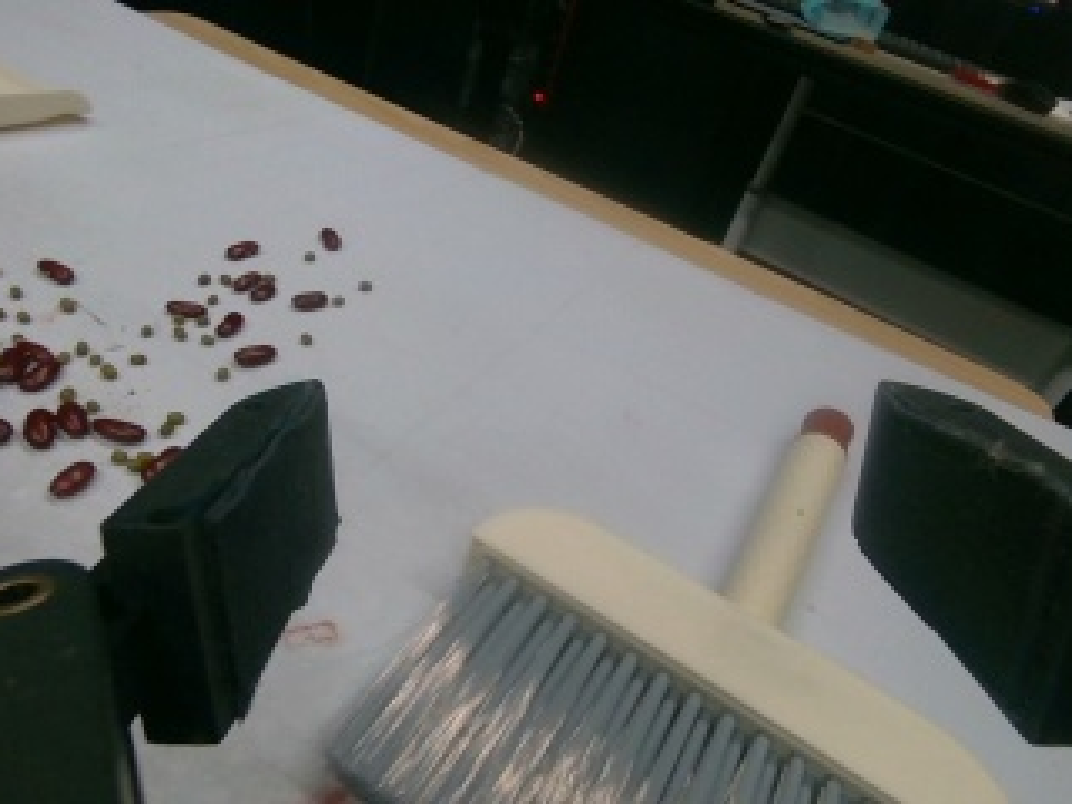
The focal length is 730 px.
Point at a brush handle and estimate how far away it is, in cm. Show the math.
Pixel: (802, 490)
Endpoints: (764, 499), (822, 525)
Span in pixels = √((822 - 764)² + (525 - 499)²) = 64 px
True span ≈ 2.2 cm
Distance from the camera = focal length × true span / span in pixels = 730 × 2.2 / 64 = 25.1 cm
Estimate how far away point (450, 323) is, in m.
0.34
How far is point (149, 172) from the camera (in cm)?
37.6
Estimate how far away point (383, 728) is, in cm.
16.6
